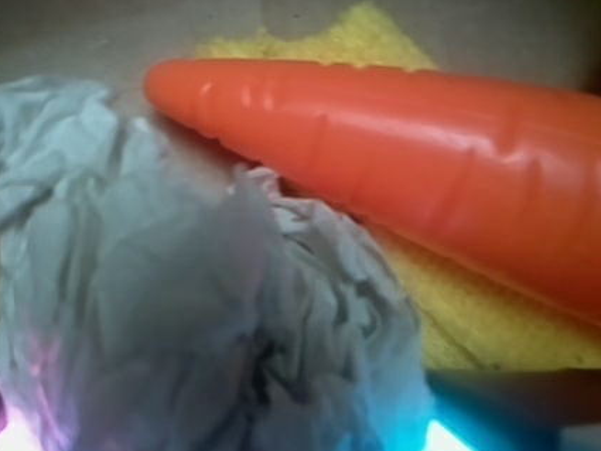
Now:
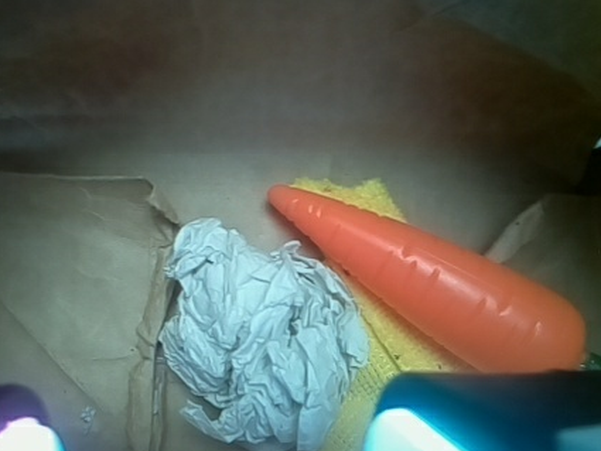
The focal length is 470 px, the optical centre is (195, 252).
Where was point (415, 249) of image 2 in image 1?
[522, 128]
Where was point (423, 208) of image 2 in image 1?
[463, 42]
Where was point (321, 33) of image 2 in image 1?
out of view
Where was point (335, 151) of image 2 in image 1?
out of view
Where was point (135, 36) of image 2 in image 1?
out of view
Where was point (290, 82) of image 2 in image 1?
out of view
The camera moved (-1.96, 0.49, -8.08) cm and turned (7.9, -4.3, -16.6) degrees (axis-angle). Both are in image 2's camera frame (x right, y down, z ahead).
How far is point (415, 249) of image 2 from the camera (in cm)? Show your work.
In image 1: (522, 128)
Lens distortion: too large to triangulate
Estimated depth ≈ 12.9 cm
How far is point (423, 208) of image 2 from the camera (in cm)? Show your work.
In image 1: (463, 42)
Lens distortion: too large to triangulate
Estimated depth ≈ 15.5 cm
